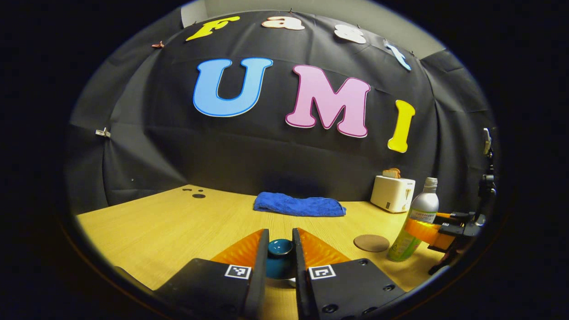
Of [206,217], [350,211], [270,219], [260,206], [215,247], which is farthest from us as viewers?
[350,211]

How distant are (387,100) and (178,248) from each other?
95.7 cm

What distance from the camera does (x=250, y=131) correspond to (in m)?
0.549

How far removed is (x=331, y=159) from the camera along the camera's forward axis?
1.926 ft

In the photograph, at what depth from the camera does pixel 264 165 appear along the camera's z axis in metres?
0.582

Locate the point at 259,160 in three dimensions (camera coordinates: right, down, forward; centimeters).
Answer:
(-10.0, 0.0, 57.5)

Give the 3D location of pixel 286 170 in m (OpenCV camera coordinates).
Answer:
(0.009, 0.048, 0.588)

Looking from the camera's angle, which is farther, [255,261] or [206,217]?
[206,217]

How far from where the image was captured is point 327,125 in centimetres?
55.3

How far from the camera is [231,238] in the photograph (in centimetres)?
25.3

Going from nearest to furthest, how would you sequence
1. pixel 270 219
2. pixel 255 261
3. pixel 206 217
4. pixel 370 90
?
pixel 255 261 < pixel 206 217 < pixel 270 219 < pixel 370 90

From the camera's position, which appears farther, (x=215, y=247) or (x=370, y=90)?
(x=370, y=90)

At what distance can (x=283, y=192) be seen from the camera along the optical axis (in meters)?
0.608

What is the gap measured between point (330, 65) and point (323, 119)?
1.053 feet

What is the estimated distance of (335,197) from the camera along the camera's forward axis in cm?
62.8

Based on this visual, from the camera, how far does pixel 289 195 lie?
61.1cm

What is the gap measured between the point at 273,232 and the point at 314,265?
278 mm

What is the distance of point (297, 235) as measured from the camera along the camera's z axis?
0.120 m

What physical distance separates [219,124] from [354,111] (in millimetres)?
567

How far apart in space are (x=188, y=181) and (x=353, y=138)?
786mm

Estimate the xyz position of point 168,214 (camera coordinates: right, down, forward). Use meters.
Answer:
(-0.314, 0.163, 0.277)

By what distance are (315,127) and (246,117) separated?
0.272 metres

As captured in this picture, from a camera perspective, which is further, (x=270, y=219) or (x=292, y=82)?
(x=292, y=82)
